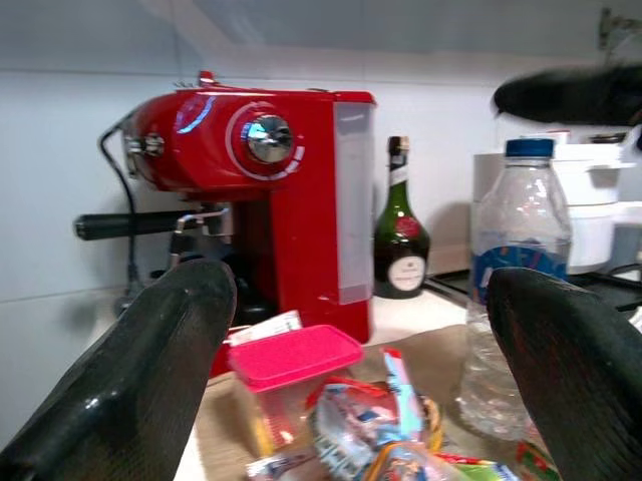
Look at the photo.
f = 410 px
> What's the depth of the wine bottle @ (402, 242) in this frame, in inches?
About 22.7 inches.
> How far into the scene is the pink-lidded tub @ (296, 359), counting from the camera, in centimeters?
About 28.4 centimeters.
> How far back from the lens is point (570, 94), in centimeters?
About 20.9 centimeters.
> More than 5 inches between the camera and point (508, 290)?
No.
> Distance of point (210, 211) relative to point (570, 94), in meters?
About 0.320 meters.
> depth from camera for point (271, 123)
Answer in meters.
About 0.372 meters.
